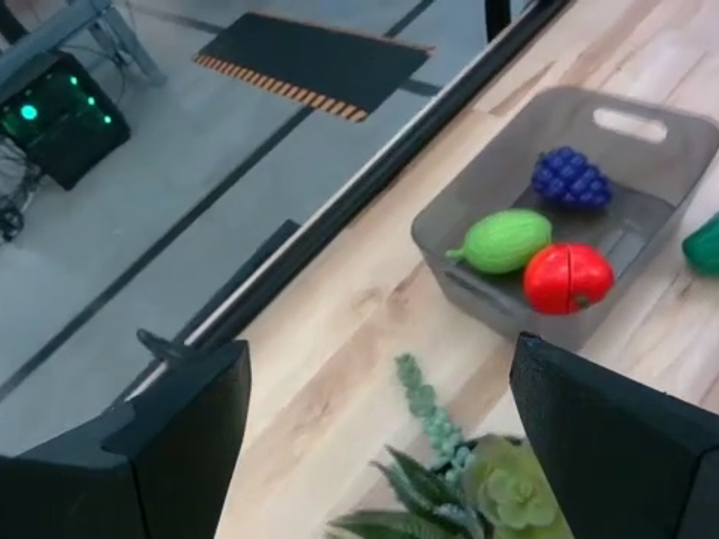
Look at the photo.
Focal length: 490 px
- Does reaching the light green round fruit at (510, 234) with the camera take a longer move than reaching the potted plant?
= yes
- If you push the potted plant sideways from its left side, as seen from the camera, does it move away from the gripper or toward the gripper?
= away from the gripper
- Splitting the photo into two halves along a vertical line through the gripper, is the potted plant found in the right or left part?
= right
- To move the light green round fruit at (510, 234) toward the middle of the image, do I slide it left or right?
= left
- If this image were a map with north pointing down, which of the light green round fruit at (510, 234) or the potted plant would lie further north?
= the potted plant
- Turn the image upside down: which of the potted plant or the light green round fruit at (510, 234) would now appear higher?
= the potted plant
